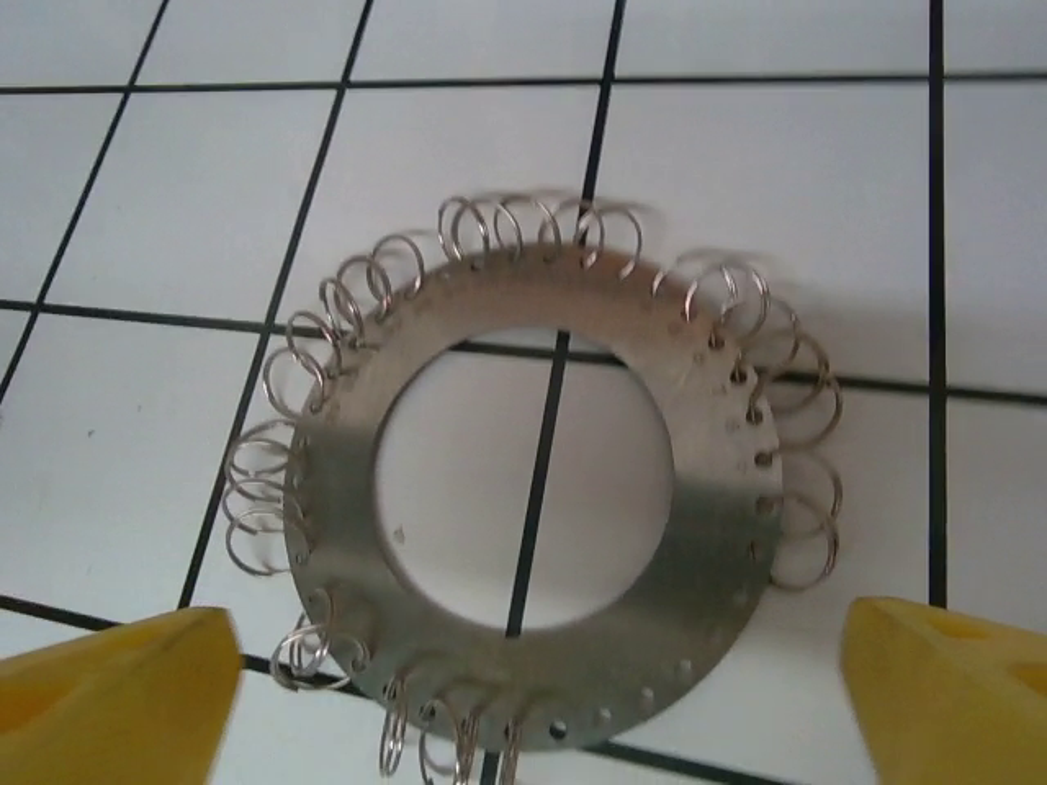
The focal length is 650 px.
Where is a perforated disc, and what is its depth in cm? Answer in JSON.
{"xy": [591, 677], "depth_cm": 15.9}
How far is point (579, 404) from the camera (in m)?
0.184
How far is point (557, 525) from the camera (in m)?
0.175
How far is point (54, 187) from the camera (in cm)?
25.7
